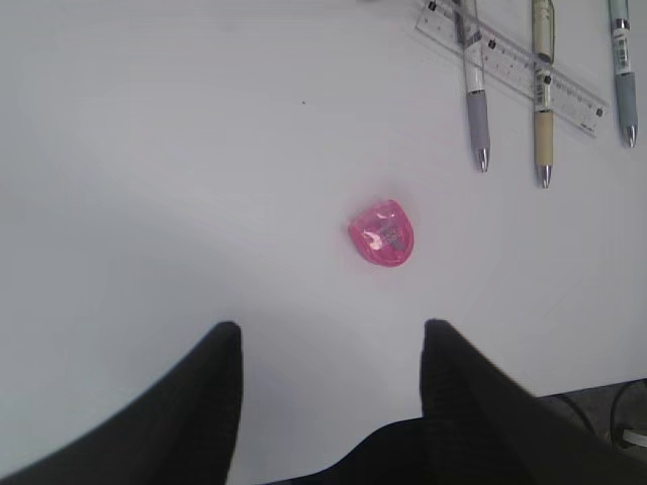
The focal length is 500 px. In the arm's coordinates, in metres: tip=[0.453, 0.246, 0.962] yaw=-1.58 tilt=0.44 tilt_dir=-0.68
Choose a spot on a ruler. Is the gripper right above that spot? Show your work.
Ruler: pixel (509, 63)
Going straight down, the gripper lands at: (241, 266)
Offset right in the picture ≈ 0.187 m
Offset up in the picture ≈ 0.142 m
Picture right, in the arm's axes = (cos(yaw), sin(yaw)) = (cos(-1.58), sin(-1.58)) = (-0.009, -1.000)
Picture up, in the arm's axes = (-sin(yaw), cos(yaw)) = (1.000, -0.009)
Move = offset right × picture right + offset up × picture up = 0.187 × (-0.009, -1.000) + 0.142 × (1.000, -0.009) = (0.140, -0.188) m
Goal = tip + move = (0.453, 0.246) + (0.140, -0.188) = (0.593, 0.058) m
Length of the move = √(0.140² + (-0.188)²) = 0.234 m
Lined up (within 0.02 m)? 0.234 ≥ 0.02, so no
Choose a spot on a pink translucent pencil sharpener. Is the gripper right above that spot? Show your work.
Pink translucent pencil sharpener: pixel (380, 232)
Going straight down, the gripper lands at: (241, 266)
Offset right in the picture ≈ 0.087 m
Offset up in the picture ≈ 0.022 m
Picture right, in the arm's axes = (cos(yaw), sin(yaw)) = (cos(-1.58), sin(-1.58)) = (-0.009, -1.000)
Picture up, in the arm's axes = (-sin(yaw), cos(yaw)) = (1.000, -0.009)
Move = offset right × picture right + offset up × picture up = 0.087 × (-0.009, -1.000) + 0.022 × (1.000, -0.009) = (0.021, -0.087) m
Goal = tip + move = (0.453, 0.246) + (0.021, -0.087) = (0.474, 0.159) m
Length of the move = √(0.021² + (-0.087)²) = 0.089 m
Lined up (within 0.02 m)? 0.089 ≥ 0.02, so no
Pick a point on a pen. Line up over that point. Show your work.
Pen: pixel (625, 78)
Going straight down, the gripper lands at: (241, 266)
Offset right in the picture ≈ 0.285 m
Offset up in the picture ≈ 0.138 m
Picture right, in the arm's axes = (cos(yaw), sin(yaw)) = (cos(-1.58), sin(-1.58)) = (-0.009, -1.000)
Picture up, in the arm's axes = (-sin(yaw), cos(yaw)) = (1.000, -0.009)
Move = offset right × picture right + offset up × picture up = 0.285 × (-0.009, -1.000) + 0.138 × (1.000, -0.009) = (0.135, -0.286) m
Goal = tip + move = (0.453, 0.246) + (0.135, -0.286) = (0.588, -0.040) m
Length of the move = √(0.135² + (-0.286)²) = 0.316 m
Lined up already (within 0.02 m)? 0.316 ≥ 0.02, so no
